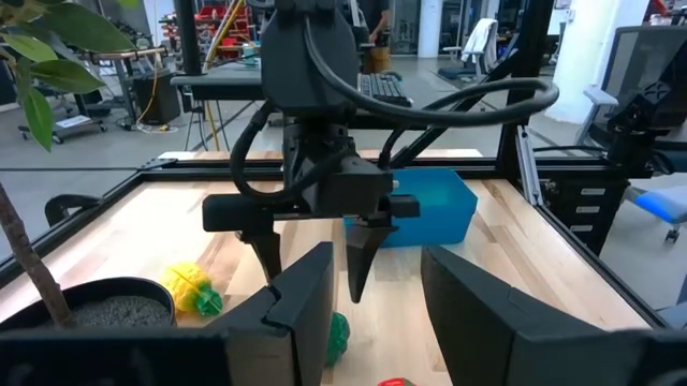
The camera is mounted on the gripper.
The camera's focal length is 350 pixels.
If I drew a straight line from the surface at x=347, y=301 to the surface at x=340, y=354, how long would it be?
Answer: 0.093 metres.
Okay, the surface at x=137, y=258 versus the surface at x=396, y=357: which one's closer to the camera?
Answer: The surface at x=396, y=357.
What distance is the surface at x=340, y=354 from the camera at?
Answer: 0.369 metres.
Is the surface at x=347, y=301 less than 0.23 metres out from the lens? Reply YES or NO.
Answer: NO.
